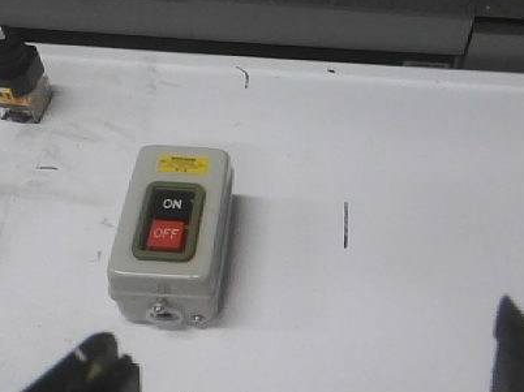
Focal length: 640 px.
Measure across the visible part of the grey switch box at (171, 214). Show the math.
Real size ≈ 10.6 cm
Endpoints: (160, 326), (179, 146)
Size in pixels = sqrt((179 - 160)^2 + (326 - 146)^2) = 181 px
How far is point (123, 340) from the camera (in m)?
0.36
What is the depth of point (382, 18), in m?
0.50
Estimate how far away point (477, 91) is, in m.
0.51
